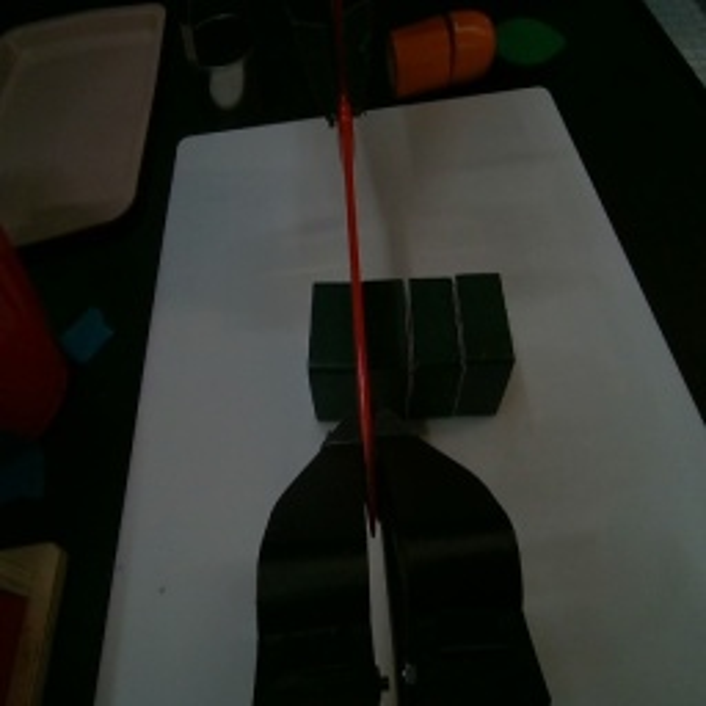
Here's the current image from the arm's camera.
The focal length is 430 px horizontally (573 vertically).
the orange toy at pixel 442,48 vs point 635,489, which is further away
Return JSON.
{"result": "orange toy at pixel 442,48"}
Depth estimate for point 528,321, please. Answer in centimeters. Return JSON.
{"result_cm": 21.7}
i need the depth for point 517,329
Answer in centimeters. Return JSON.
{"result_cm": 21.5}
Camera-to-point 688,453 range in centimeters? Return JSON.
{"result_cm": 17.8}
